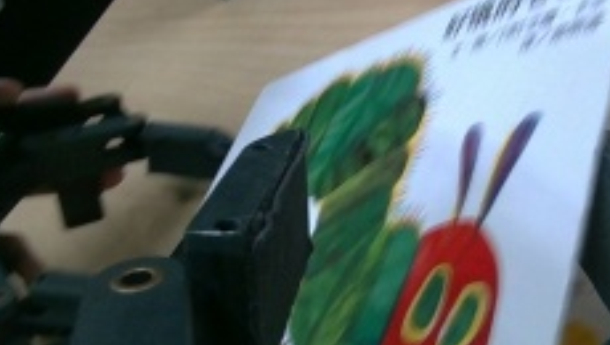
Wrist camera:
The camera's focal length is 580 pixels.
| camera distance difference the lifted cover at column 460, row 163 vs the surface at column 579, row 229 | 4.2 centimeters |
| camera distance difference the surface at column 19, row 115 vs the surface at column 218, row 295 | 19.1 centimeters |
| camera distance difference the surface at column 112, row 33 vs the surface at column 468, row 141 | 39.1 centimeters |
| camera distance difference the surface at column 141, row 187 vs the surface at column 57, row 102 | 6.2 centimeters |
